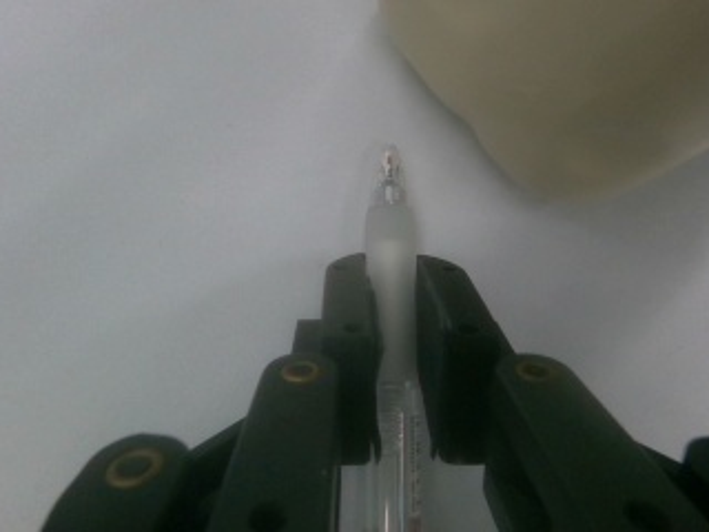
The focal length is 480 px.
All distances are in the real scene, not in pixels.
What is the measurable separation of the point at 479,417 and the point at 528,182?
5.7 cm

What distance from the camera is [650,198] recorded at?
123 millimetres

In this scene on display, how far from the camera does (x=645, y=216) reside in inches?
4.80

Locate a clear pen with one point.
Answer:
(386,218)

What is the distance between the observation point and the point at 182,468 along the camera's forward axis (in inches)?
2.21

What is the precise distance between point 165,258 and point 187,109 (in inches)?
1.50

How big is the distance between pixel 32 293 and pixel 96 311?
0.015 m

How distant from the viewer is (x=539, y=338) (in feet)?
0.372

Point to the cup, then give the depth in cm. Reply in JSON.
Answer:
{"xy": [594, 76], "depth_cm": 7.3}

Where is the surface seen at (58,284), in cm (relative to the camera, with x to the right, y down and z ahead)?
(-6.7, 0.4, 10.8)

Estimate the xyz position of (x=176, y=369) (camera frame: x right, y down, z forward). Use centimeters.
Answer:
(-4.0, 2.3, 10.6)

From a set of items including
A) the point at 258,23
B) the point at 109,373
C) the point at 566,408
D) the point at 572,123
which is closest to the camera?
the point at 566,408

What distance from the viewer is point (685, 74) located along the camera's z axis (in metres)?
0.065

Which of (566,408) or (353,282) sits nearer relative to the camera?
(566,408)

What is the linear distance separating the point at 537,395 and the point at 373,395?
0.026 metres

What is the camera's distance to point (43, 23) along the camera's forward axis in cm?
12.1

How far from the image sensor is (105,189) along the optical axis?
0.113 metres

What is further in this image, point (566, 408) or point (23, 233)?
point (23, 233)

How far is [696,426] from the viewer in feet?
0.367
